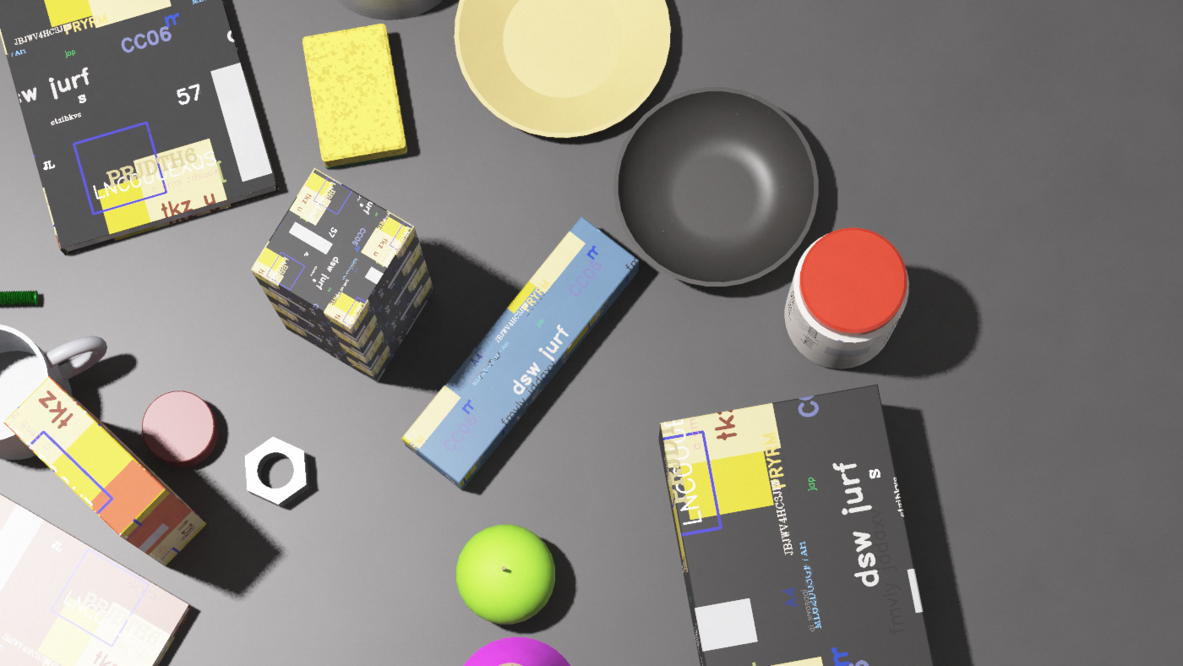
**Would you say the point at <162, 643> sits under 10 ft away from the camera?
(A) No (B) Yes**
B

**The box near <104, 472>: more than 9.2 ft from the lens or not?
(A) No (B) Yes**
A

**Straight-line distance, the box near <104, 472> to the sponge near <355, 96>?
(A) 2 ft (B) 1 ft**
B

